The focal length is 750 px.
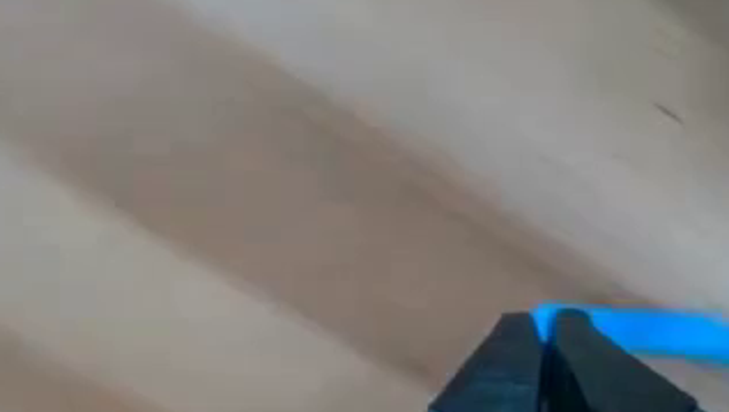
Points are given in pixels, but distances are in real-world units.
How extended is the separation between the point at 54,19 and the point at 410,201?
2.24 inches

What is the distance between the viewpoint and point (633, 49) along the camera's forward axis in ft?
0.362

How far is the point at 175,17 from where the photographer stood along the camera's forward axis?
112 mm

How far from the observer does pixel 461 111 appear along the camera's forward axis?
0.374 ft

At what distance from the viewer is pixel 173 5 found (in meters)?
0.111

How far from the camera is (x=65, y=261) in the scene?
0.123m

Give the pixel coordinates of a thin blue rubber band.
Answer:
(684, 348)

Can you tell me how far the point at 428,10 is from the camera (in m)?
0.110

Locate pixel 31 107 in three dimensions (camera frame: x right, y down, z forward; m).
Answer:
(-0.048, -0.014, 0.116)

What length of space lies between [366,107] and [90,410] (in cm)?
6.9

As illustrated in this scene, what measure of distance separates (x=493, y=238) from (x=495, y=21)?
0.034 metres

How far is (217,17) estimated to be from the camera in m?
0.112

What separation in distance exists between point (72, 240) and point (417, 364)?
5.8cm

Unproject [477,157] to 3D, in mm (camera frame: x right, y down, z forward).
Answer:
(18, -8, 116)

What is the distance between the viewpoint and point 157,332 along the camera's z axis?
12.7 centimetres

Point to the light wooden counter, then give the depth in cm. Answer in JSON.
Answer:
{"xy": [74, 148], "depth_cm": 11.8}
